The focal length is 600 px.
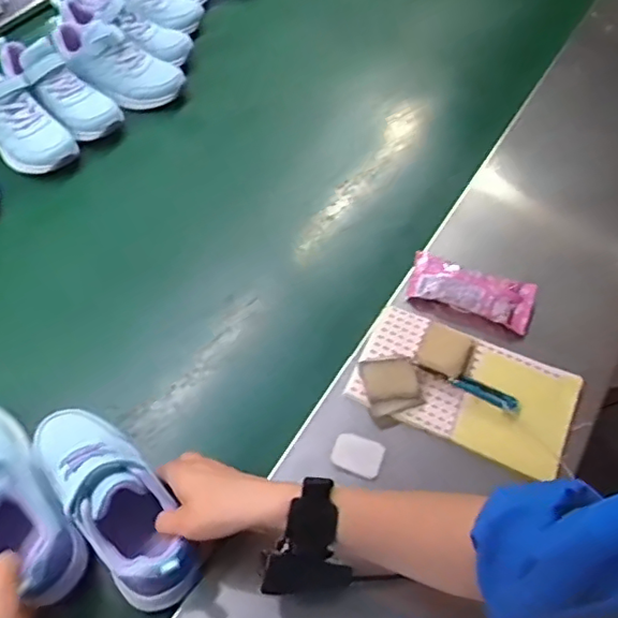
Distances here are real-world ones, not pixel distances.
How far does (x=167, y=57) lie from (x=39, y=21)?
0.210m

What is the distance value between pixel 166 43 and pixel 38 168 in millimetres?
271

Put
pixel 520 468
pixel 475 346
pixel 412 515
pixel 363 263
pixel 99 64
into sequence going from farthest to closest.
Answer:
1. pixel 99 64
2. pixel 363 263
3. pixel 475 346
4. pixel 520 468
5. pixel 412 515

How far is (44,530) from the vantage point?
485mm

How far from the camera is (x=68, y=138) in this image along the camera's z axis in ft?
2.605

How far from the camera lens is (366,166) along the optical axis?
2.977ft

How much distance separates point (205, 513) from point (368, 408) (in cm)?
20.2

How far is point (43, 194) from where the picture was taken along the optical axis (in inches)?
32.95

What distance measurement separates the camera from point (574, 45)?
3.393 feet

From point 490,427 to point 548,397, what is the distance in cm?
7.0

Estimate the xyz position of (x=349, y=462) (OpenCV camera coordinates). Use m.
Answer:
(0.038, 0.145, 0.566)

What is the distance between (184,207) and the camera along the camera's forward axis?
3.108ft

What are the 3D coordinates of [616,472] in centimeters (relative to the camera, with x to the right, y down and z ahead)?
(63.8, 34.0, 125.2)

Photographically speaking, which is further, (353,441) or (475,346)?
(475,346)

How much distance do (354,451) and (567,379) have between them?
232 mm

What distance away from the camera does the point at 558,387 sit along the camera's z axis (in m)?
0.605

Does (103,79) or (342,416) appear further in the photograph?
(103,79)

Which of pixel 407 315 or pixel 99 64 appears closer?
pixel 407 315

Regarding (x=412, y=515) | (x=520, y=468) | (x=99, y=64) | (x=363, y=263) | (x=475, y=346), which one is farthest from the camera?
(x=99, y=64)

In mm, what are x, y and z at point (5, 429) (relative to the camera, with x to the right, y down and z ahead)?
(-282, 112, 560)

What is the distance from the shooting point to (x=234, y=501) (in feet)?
1.526

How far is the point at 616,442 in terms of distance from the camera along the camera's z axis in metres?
1.268

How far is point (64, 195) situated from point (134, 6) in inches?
12.13
